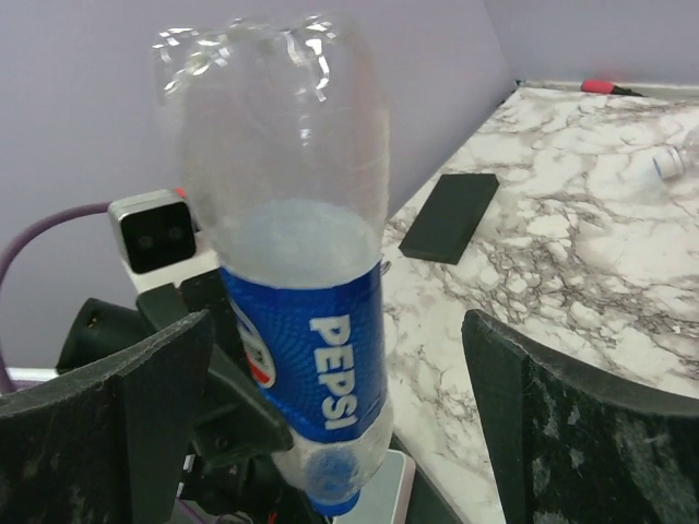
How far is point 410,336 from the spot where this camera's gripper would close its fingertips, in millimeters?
456

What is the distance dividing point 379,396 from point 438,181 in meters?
0.596

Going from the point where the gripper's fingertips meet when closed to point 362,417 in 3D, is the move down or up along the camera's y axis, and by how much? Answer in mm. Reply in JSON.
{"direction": "down", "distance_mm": 40}

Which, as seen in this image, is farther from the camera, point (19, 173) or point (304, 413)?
point (19, 173)

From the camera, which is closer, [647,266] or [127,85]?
[647,266]

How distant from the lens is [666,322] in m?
0.420

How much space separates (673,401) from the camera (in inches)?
2.67

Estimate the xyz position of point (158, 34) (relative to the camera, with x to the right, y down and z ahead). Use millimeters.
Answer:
(-248, -296, 542)

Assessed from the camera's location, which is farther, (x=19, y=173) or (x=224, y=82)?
(x=19, y=173)

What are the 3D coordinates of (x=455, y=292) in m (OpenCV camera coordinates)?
(0.143, 0.037, 0.593)

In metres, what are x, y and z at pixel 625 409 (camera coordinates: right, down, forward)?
(0.040, 0.021, 0.062)

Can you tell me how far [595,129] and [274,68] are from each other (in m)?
0.655

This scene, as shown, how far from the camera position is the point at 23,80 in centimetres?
49.5

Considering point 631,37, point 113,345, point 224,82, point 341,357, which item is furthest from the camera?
point 631,37

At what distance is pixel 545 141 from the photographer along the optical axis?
2.195 feet

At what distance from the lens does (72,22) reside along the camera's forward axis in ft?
1.627

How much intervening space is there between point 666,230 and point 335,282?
0.497m

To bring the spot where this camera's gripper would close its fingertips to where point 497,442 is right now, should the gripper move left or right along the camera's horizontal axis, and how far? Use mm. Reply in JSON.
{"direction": "right", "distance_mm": 44}

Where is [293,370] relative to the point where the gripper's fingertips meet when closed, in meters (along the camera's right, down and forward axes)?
(-0.015, 0.018, 0.004)

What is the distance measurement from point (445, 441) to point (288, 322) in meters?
0.398

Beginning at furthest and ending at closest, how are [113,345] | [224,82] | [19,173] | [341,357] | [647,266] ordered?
[19,173] > [647,266] > [113,345] > [341,357] > [224,82]

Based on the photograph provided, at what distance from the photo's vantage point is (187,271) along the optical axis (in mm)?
267

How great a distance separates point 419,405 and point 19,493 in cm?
49.2

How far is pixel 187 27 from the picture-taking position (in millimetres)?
553

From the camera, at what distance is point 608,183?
55.7cm

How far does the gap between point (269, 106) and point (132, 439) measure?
3.47 inches

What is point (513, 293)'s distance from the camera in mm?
540
